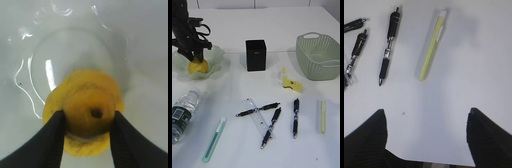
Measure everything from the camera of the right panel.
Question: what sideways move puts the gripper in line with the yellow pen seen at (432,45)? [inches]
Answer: right: 0.6 in

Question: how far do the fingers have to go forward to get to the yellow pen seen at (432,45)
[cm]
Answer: 19.2 cm

